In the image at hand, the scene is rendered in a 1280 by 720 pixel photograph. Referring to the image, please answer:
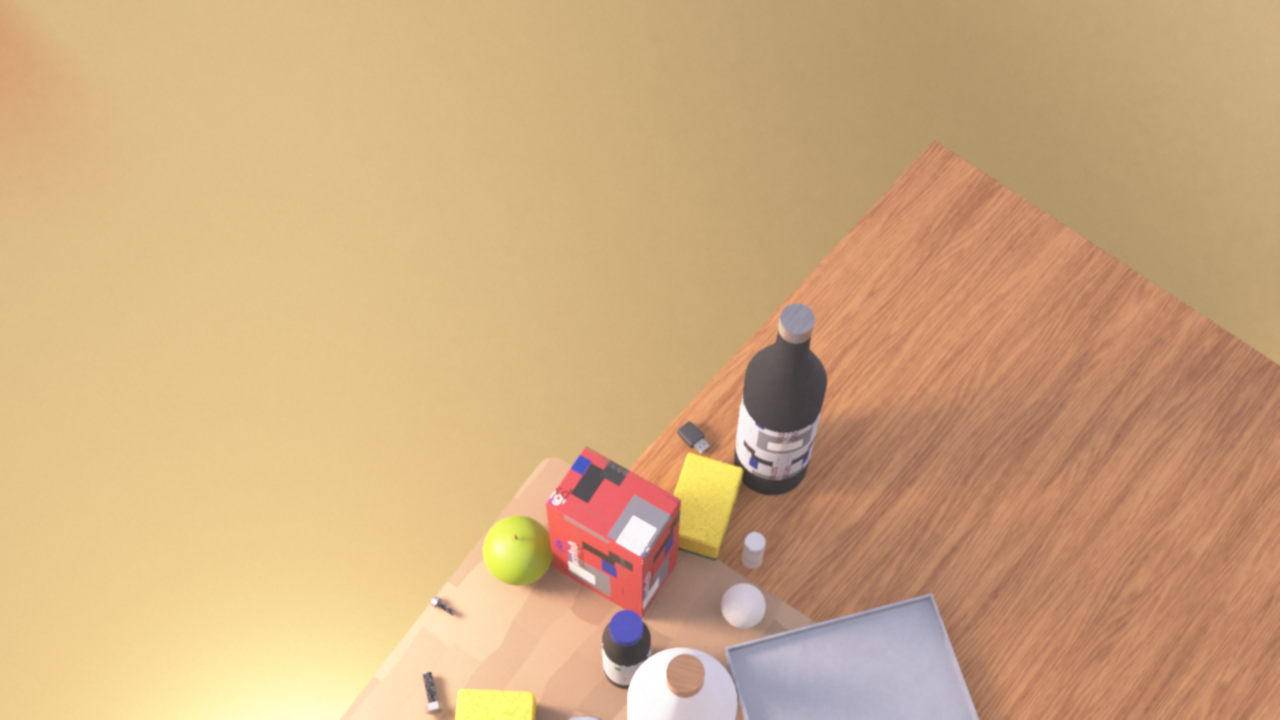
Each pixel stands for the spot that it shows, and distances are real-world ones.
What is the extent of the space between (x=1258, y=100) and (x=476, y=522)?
57.20 inches

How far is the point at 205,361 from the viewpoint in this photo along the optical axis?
7.825ft

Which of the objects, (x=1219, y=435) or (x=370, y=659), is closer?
(x=1219, y=435)

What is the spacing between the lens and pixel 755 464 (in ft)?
5.12

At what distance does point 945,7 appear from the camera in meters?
2.70

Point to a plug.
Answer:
(693,437)

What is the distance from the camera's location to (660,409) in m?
2.35

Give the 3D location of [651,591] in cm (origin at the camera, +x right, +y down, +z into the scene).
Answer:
(1.1, 22.2, 152.5)

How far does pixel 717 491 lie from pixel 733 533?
2.04 inches

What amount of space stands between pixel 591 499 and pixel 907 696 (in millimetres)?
366

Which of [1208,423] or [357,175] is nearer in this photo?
[1208,423]

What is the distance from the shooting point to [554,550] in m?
1.53

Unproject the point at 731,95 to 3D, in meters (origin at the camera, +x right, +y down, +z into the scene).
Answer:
(0.150, -0.435, 2.616)

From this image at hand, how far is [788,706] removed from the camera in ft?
4.95

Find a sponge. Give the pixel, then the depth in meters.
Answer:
(706, 504), 1.566 meters

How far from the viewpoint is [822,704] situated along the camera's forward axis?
1.51 m

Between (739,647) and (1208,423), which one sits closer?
(739,647)

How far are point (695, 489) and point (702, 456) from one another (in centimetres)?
3.7

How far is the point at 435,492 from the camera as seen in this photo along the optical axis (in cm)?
228.8
